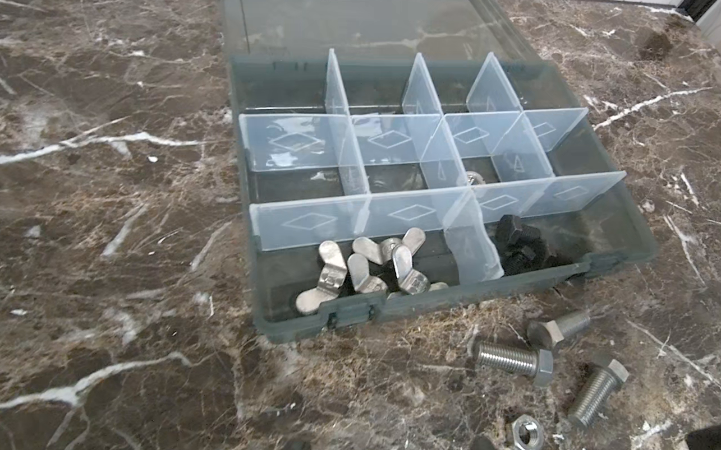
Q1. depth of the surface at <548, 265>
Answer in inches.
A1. 11.4 inches

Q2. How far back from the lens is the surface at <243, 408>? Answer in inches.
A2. 8.9 inches

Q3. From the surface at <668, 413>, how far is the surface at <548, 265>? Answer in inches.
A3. 5.4 inches

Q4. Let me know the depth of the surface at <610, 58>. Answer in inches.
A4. 18.7 inches

